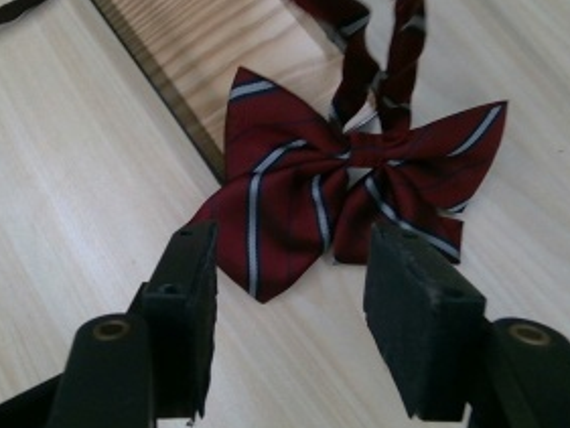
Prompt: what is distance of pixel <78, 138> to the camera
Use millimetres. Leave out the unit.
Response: 255

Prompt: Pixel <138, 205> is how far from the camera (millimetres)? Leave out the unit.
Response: 248

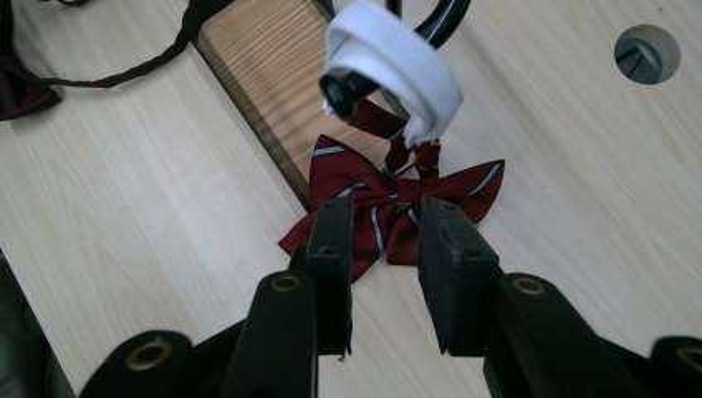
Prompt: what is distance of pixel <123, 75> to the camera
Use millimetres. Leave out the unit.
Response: 292

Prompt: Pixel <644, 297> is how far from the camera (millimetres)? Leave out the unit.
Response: 262

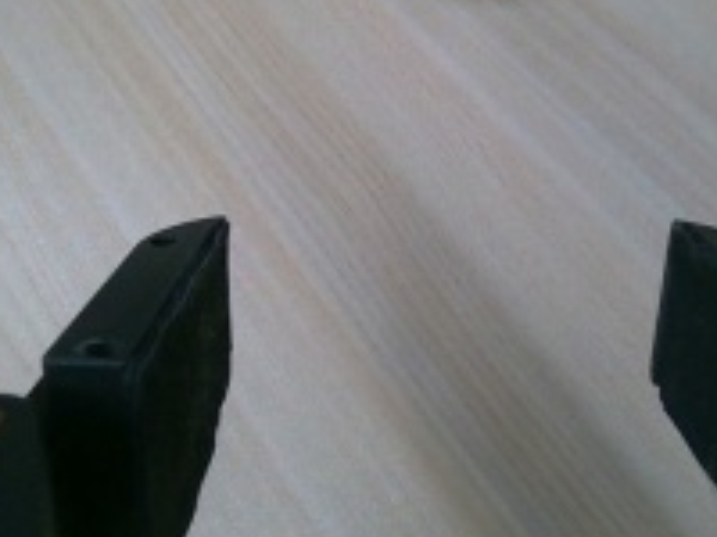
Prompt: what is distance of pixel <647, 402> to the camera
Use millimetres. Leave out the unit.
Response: 157

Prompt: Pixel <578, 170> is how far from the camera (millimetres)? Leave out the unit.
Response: 167

